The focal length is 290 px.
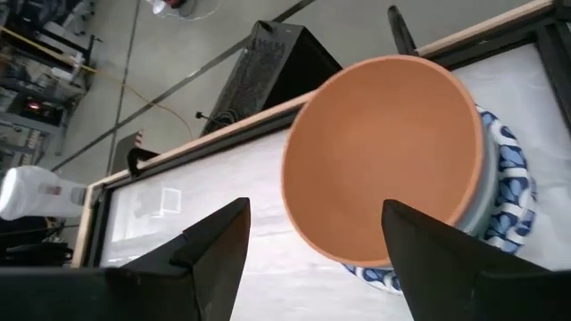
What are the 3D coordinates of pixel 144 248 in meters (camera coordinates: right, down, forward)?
(-0.310, 0.179, 0.611)

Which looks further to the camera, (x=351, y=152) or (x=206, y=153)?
(x=206, y=153)

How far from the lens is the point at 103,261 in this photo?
710mm

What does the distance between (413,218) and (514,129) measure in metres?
0.251

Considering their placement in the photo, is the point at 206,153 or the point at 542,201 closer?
the point at 542,201

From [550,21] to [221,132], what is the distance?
44.9cm

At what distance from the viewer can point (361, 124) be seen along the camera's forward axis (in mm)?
251

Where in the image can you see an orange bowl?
(384, 152)

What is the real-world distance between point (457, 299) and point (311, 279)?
30.7cm

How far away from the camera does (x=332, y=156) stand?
259 millimetres

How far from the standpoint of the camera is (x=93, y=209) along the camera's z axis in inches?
31.81

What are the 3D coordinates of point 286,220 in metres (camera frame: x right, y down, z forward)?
(-0.005, 0.078, 0.399)

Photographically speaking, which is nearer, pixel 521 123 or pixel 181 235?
pixel 181 235

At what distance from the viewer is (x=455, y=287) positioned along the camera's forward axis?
0.067 meters

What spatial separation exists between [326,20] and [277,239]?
134.2 centimetres

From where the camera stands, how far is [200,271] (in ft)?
0.206

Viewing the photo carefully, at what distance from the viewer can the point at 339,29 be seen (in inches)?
54.17

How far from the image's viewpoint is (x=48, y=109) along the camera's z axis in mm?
3656
